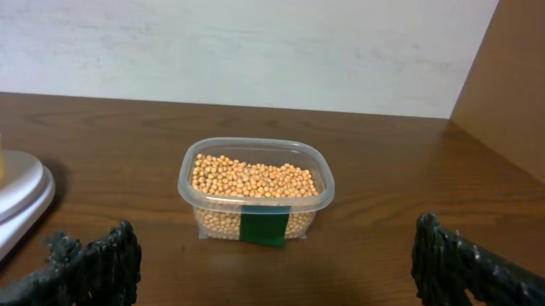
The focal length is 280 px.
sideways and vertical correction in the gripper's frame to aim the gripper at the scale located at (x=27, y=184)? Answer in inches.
It's 10.1 in left and 3.1 in down in the gripper's frame.
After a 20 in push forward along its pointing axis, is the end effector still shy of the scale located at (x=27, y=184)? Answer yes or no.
no
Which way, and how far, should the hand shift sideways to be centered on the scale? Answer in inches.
10.1 in left, roughly.
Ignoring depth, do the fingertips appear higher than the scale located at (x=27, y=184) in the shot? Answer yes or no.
No.
